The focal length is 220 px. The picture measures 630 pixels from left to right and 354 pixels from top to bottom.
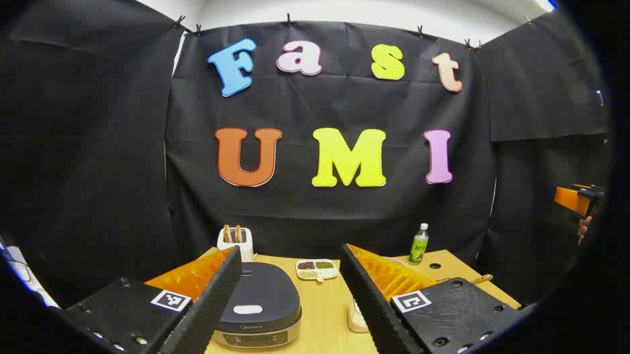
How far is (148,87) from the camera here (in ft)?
2.257

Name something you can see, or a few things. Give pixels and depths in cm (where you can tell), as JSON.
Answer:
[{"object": "green bottle", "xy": [418, 245], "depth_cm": 74.9}, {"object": "wooden desk", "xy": [327, 328]}, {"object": "rice cooker", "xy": [259, 306], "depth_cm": 31.3}, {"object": "chopstick holder", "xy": [235, 242]}]

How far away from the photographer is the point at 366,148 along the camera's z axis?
3.160ft

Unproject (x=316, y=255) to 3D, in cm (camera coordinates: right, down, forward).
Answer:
(1.2, 44.0, 98.0)

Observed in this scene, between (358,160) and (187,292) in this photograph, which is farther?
(358,160)

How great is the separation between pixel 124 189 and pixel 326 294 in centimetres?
92.6

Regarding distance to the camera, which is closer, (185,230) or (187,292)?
(187,292)

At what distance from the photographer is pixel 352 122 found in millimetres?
952

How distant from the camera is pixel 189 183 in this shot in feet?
2.984

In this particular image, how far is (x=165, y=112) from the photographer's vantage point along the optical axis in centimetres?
82.4

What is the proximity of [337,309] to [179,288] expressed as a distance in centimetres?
60.3

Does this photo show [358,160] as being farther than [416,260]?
Yes

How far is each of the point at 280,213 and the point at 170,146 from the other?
26.46 inches

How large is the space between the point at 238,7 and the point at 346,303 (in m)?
1.841

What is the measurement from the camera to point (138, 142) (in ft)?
2.292

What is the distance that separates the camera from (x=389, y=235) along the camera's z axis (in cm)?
98.5

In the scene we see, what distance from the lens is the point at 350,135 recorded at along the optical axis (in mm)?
956

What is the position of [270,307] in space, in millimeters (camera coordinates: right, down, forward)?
(-74, 275, 316)
